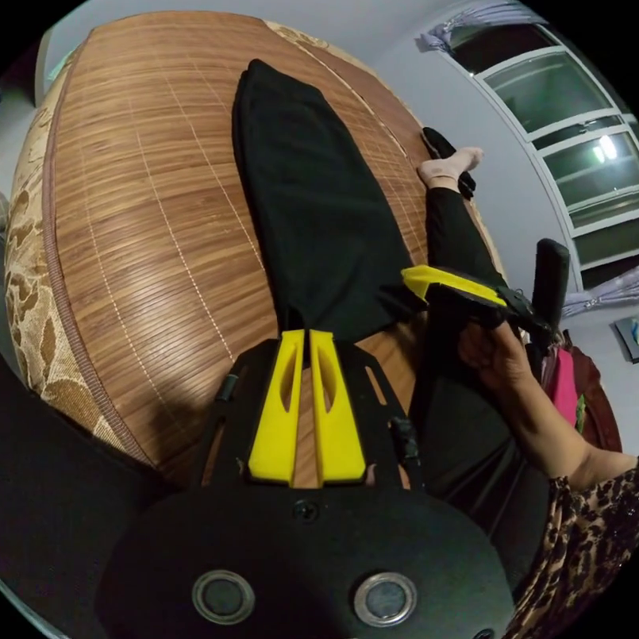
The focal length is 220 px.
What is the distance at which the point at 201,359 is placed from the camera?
0.718 feet

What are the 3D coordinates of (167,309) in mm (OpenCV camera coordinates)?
(-163, -13, 207)

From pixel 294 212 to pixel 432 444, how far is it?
48.6cm

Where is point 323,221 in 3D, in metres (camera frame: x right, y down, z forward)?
(0.008, -0.168, 0.367)

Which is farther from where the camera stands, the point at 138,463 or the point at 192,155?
the point at 192,155

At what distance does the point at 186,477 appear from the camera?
0.571 ft

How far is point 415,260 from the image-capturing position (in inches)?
21.71

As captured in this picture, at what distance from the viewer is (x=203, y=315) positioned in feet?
0.757

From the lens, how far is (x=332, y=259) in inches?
14.23

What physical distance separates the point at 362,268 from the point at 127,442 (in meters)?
0.424

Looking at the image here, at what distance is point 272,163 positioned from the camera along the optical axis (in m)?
0.330

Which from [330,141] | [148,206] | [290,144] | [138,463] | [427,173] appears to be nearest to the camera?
[138,463]

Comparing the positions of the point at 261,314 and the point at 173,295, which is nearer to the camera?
the point at 173,295

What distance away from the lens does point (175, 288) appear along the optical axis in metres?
0.216

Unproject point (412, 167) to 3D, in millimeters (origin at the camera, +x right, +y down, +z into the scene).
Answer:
(372, -604, 739)

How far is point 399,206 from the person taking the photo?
568mm

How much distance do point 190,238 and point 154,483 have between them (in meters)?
0.281

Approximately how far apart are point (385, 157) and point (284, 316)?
67.3cm

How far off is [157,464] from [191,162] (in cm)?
39.5

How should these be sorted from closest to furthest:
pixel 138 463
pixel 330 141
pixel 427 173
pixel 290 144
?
pixel 138 463 < pixel 290 144 < pixel 330 141 < pixel 427 173

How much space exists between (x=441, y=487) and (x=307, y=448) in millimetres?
280

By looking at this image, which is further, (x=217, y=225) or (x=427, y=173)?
(x=427, y=173)

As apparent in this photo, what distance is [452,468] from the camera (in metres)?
0.315
